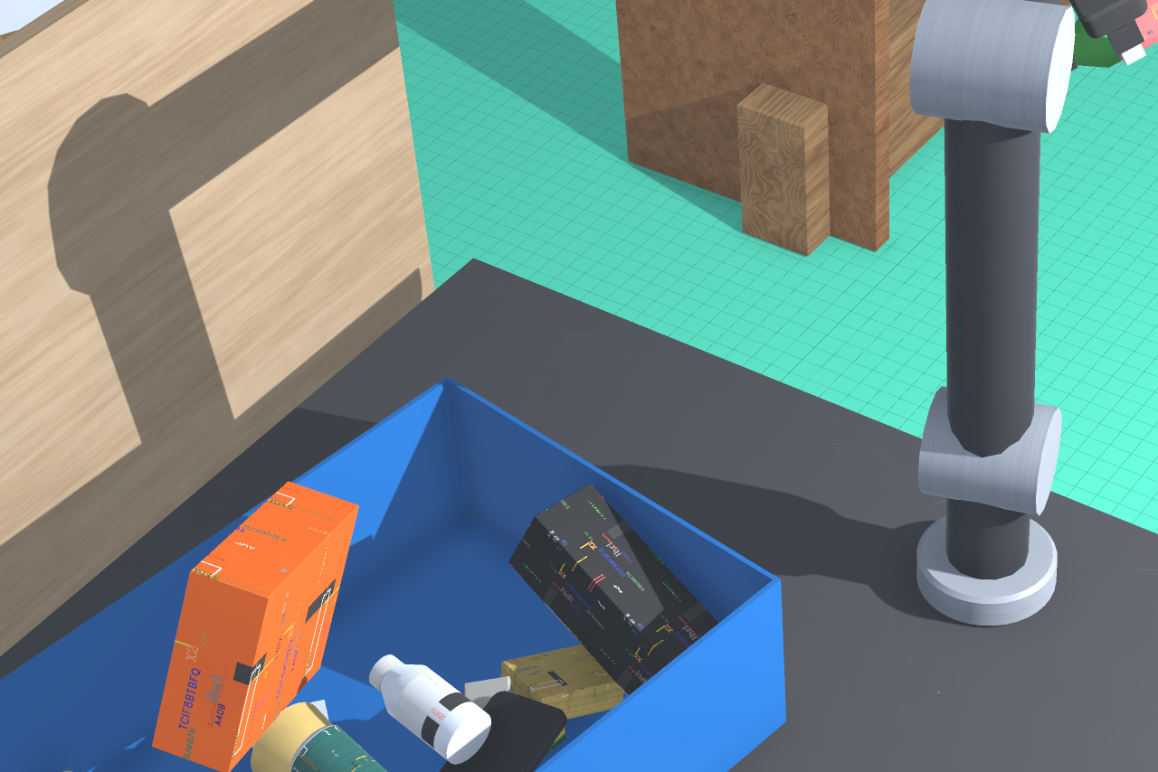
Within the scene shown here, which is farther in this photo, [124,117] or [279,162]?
[279,162]

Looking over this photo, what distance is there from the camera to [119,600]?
2129mm

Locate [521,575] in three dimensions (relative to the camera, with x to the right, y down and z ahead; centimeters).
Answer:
(-4.9, 16.2, 220.2)

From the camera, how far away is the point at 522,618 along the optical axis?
2.311 meters

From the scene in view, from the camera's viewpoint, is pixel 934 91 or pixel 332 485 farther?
pixel 332 485

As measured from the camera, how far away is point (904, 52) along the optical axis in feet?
12.253

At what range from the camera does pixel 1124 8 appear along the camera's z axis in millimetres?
2293

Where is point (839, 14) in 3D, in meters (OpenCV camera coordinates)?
(0.352, -0.504, 3.486)

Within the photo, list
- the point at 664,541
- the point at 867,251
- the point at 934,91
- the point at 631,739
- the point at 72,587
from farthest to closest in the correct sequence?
the point at 867,251, the point at 72,587, the point at 664,541, the point at 631,739, the point at 934,91

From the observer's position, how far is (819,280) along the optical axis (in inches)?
144.48

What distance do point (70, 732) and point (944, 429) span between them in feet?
2.547

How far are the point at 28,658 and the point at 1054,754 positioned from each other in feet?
2.995

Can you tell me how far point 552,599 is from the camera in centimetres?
218.5

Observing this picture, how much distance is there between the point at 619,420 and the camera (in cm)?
251.2

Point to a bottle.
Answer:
(431, 708)

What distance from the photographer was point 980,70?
187.2 cm

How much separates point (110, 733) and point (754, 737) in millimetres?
546

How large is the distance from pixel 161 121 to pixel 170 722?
629 mm
